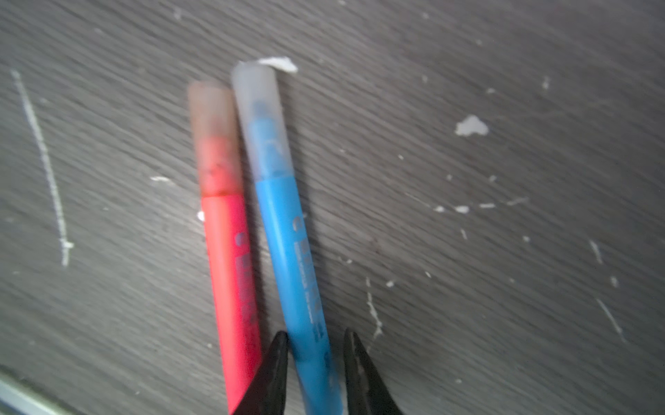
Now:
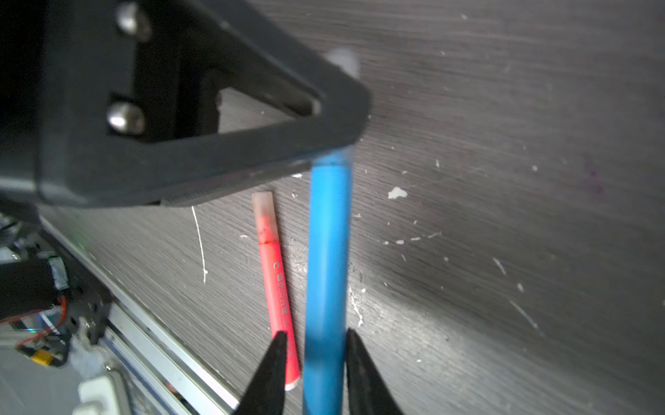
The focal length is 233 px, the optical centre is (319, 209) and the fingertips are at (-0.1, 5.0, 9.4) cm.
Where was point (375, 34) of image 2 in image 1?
out of view
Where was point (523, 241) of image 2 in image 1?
[634, 218]
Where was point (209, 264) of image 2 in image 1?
[77, 230]
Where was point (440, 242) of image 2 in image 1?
[524, 213]
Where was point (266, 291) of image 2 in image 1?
[213, 284]
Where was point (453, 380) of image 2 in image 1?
[500, 403]
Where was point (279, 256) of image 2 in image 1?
[244, 222]
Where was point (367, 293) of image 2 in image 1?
[395, 287]
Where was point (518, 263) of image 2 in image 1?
[620, 248]
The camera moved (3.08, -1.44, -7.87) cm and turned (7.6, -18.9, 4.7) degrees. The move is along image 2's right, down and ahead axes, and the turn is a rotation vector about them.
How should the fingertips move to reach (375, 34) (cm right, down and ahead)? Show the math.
In image 1: out of view, so can't triangulate
Estimated depth ≈ 14.8 cm
Right of the camera ≈ 3.6 cm
Down from the camera ≈ -10.4 cm
Offset = (right, down, depth) - fingertips = (3.6, -10.4, 14.8) - (-0.1, 5.0, 9.4) = (3.7, -15.4, 5.4) cm
If I closed now, would that point be between the fingertips? no
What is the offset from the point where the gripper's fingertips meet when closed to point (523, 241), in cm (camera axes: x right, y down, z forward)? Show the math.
In image 1: (634, 218)
Lens distortion: small
Corrected for the turn = (634, 218) rotated by (-7.6, 18.9, -4.7) degrees = (1062, 217)
Shift in x = 1062 - 523 = 539 px
Pixels from centre = 1062 - 319 = 743 px
Depth = (focal length * move right - pixels from centre * move ahead) / shift = (233 * 3.08 - 743 * (-7.87)) / 539 = (717.64 - (-5847.41)) / 539 = 6565.05 / 539 = 12.2 cm
Right of the camera = (x - centre x) * depth / focal length = (523 - 319) * 12.2 / 233 = 10.7 cm
Down from the camera = (y - centre y) * depth / focal length = (241 - 209) * 12.2 / 233 = 1.7 cm
Offset = (right, down, depth) - fingertips = (10.7, 1.7, 12.2) - (-0.1, 5.0, 9.4) = (10.8, -3.3, 2.8) cm
If I closed now, would that point be between the fingertips? no
